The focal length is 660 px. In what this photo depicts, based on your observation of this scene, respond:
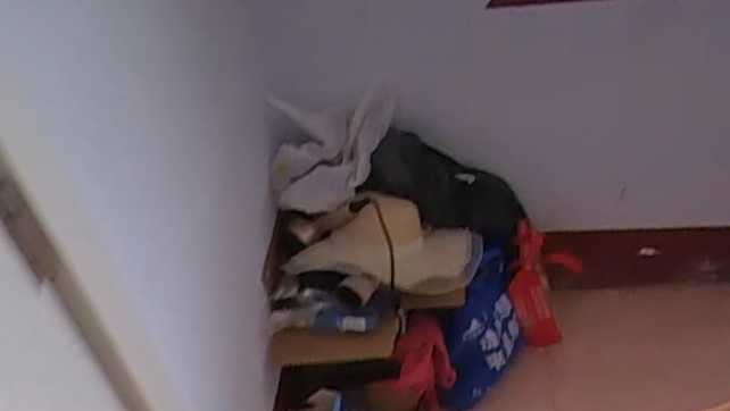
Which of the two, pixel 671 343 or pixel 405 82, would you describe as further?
pixel 671 343

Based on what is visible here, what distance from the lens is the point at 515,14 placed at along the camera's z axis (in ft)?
3.977

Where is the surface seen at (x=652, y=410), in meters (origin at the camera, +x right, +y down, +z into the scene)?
(0.735, 0.525, 1.682)

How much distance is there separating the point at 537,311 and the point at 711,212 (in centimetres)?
47.5

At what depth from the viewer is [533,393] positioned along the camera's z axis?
1614mm

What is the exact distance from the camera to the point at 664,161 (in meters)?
1.475

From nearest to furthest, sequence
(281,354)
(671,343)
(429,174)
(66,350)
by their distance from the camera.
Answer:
(66,350) < (281,354) < (429,174) < (671,343)

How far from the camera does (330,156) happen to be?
1479 mm

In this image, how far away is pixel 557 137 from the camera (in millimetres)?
1460

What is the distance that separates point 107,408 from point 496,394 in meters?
1.093

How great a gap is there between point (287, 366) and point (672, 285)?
39.01 inches

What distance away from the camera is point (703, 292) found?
1656 mm

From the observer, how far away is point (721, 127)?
4.721 feet

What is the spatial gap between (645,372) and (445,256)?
0.707m

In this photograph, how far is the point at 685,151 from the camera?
1.463 meters

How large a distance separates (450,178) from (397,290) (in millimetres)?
303

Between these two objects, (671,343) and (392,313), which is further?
(671,343)

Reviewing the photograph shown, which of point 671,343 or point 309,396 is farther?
point 671,343

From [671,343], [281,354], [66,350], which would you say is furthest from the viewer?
[671,343]

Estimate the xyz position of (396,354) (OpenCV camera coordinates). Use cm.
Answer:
(6.7, 31.8, 139.8)

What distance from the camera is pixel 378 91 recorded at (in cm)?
139.7

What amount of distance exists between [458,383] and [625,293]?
50.3 centimetres

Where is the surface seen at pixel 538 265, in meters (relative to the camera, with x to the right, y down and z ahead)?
(0.398, 0.137, 1.509)
